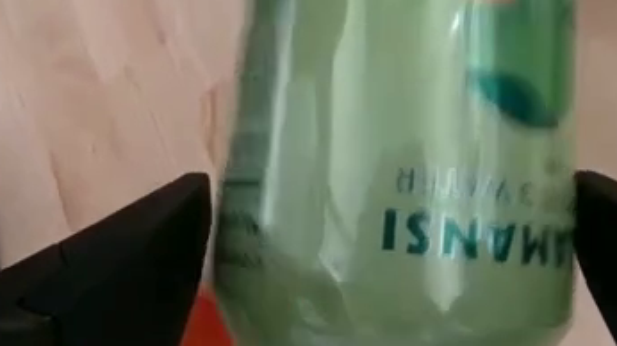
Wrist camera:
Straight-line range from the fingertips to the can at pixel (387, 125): 0.03 m.
